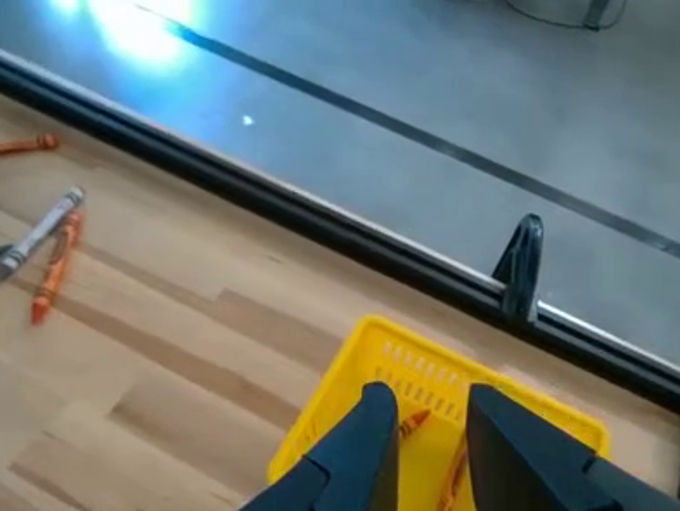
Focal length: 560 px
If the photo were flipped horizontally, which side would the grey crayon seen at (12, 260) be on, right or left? right
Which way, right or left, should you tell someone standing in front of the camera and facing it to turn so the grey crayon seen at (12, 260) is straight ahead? right
